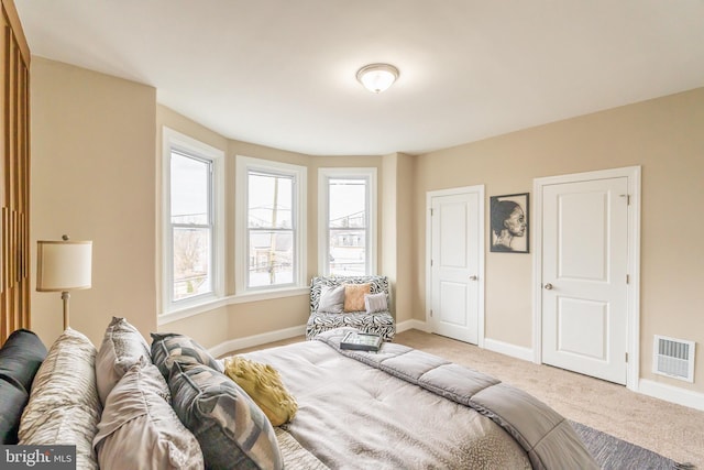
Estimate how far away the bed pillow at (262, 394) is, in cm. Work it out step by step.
Edges: (229, 357), (290, 422)
Physical size ≈ 37.9 cm
Size in the image = √((290 - 229)² + (422 - 357)²) = 89 px
Focal length ≈ 330 px
Distance = focal length × physical size / size in the image = 330 × 37.9 / 89 = 140.5 cm
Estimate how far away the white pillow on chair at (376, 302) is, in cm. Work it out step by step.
Edges: (364, 302), (388, 302)
Physical size ≈ 30.2 cm
Size in the image = 388 - 364 = 24 px
Distance = focal length × physical size / size in the image = 330 × 30.2 / 24 = 415.2 cm
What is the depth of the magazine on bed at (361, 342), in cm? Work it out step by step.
Edges: (341, 340), (382, 343)
Physical size ≈ 26.8 cm
Size in the image = √((382 - 341)² + (343 - 340)²) = 41 px
Distance = focal length × physical size / size in the image = 330 × 26.8 / 41 = 215.7 cm
